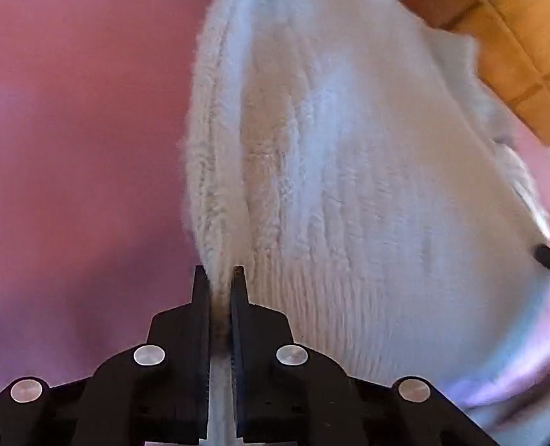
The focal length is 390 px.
(1) Now find how far the point at x=185, y=266 is from the point at x=309, y=436. In mm, please. Answer in JSON.
Solution: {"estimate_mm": 111}
(2) What distance separates the point at x=309, y=436 from the camera in mm? Answer in JSON.
Solution: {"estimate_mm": 62}
(3) Along the viewing direction, how far away is the point at x=128, y=322 in mm? Answer in JSON.
Solution: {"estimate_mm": 138}
